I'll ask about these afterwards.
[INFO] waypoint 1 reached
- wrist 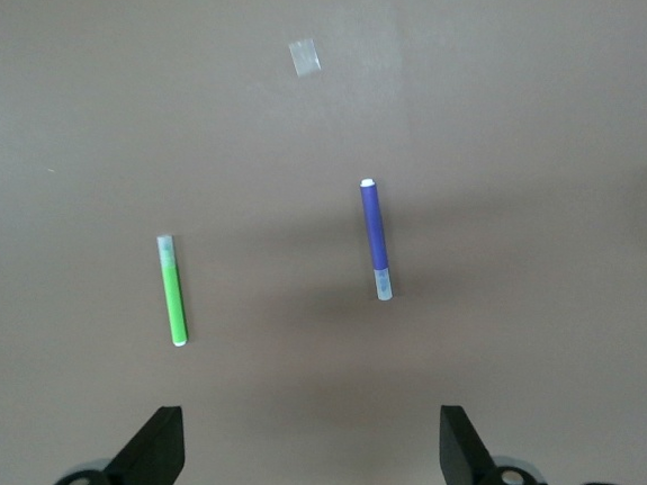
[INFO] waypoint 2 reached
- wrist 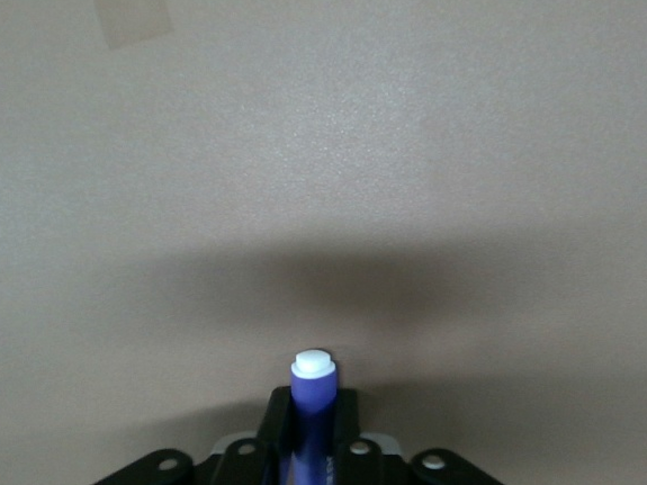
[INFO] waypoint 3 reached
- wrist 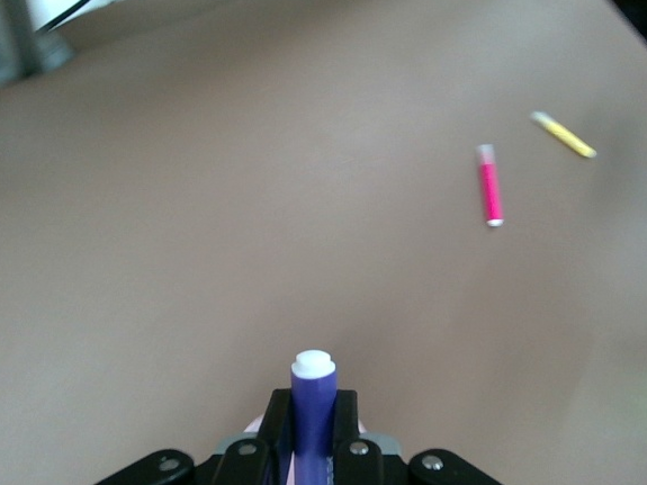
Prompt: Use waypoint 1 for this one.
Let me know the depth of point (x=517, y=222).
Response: 17.7in

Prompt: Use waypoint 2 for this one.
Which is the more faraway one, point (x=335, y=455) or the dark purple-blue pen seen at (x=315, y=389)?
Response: the dark purple-blue pen seen at (x=315, y=389)

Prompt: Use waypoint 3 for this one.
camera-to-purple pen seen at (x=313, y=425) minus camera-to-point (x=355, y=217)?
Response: -14.5in

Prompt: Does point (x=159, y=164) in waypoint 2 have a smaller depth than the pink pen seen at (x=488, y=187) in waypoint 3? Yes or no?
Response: yes

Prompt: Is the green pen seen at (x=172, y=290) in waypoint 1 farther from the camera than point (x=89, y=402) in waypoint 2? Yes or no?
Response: yes

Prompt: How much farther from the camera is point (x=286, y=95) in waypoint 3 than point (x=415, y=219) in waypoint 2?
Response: 15.6in

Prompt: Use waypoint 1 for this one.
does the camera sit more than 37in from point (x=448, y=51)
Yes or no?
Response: no

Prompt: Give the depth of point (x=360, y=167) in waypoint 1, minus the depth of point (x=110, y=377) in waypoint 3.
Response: 3.5in

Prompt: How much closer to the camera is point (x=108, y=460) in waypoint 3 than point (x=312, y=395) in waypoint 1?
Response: 7.1in

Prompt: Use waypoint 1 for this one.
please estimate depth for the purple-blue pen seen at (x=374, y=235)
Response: 18.1in

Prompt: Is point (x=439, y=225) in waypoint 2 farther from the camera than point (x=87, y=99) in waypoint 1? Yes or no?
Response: no

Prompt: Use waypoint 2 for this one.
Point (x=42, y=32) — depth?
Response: 5.9in

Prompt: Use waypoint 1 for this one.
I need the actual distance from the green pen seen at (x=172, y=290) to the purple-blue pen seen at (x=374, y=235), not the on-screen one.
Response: 9.4in

